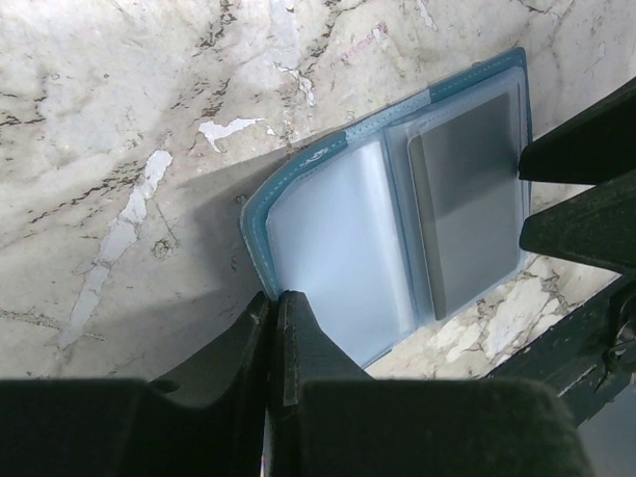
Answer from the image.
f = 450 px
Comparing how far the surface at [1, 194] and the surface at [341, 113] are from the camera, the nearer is the surface at [1, 194].
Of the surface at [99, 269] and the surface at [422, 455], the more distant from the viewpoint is the surface at [99, 269].
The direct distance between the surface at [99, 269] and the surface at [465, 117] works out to 13.8 centimetres.
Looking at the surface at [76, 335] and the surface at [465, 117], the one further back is the surface at [465, 117].
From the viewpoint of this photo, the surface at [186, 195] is 13.4 centimetres away.
